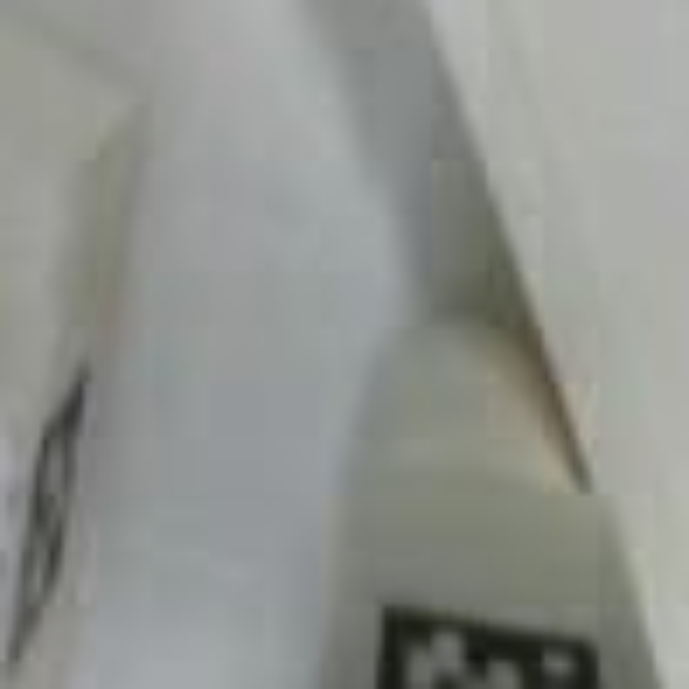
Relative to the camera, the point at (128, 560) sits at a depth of 17cm.
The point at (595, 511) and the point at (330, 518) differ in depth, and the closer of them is the point at (595, 511).
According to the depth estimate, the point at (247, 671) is 17cm from the camera.
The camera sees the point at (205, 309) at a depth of 16cm.
